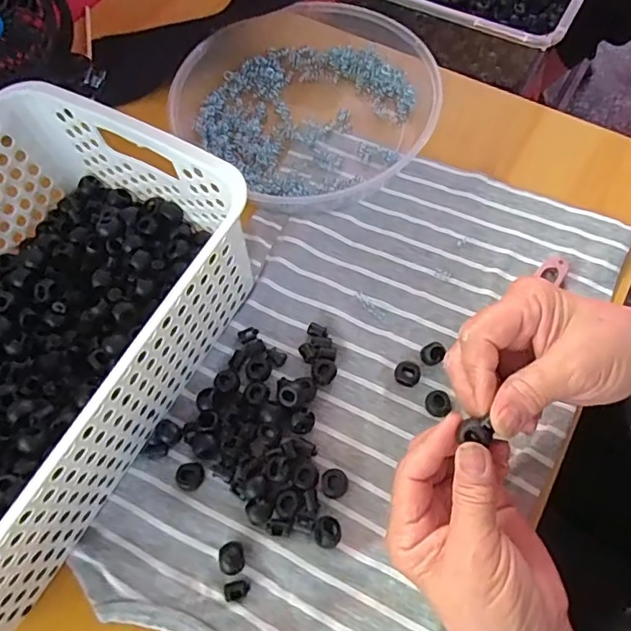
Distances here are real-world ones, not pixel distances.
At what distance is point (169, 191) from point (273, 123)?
13.7 centimetres

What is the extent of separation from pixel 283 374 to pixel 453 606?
0.590 ft

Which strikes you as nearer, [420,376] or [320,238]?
[420,376]

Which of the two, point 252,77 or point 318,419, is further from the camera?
point 252,77

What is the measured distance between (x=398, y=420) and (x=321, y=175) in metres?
0.214

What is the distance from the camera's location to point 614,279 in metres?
0.396

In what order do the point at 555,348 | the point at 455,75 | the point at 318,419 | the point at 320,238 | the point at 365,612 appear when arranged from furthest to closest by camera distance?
1. the point at 455,75
2. the point at 320,238
3. the point at 318,419
4. the point at 365,612
5. the point at 555,348

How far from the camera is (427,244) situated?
0.422 meters

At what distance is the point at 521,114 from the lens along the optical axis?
1.559ft

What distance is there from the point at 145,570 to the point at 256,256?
223 millimetres

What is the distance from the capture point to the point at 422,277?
0.411 m

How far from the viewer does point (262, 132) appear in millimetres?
471

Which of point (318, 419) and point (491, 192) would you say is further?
point (491, 192)

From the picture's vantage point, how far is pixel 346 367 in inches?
15.28

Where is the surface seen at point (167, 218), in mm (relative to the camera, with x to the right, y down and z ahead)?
(-108, -72, 396)

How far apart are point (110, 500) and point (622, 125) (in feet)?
4.079

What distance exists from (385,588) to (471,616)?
0.080 m

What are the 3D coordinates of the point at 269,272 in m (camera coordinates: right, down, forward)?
(-0.035, -0.034, 0.416)

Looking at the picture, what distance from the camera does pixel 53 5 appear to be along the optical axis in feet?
1.425

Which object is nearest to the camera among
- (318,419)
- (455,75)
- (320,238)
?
(318,419)

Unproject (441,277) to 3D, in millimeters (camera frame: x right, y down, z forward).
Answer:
(98, -30, 409)

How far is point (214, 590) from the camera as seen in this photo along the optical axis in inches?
13.47

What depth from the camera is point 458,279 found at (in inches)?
16.04
